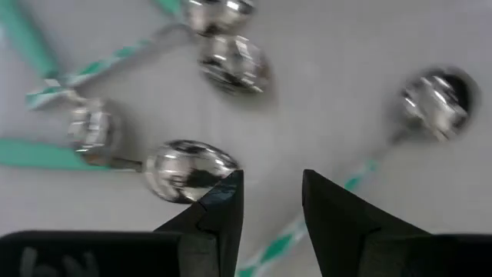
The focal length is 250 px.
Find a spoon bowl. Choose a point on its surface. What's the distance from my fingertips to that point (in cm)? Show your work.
Where the fingertips would meet: pixel (271, 184), depth ≈ 11.0 cm
Spoon bowl: pixel (188, 167), depth ≈ 15.3 cm
Ahead = object depth - fingertip depth = 15.3 - 11.0 = 4.3 cm
Right of the fingertips ≈ -4.7 cm
Down from the fingertips ≈ -0.3 cm
Straight-line distance = √(ahead² + right² + down²) = √(4.3² + (-4.7)² + (-0.3)²) = 6.4 cm
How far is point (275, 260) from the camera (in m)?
0.141
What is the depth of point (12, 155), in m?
0.163
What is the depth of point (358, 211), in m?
0.068
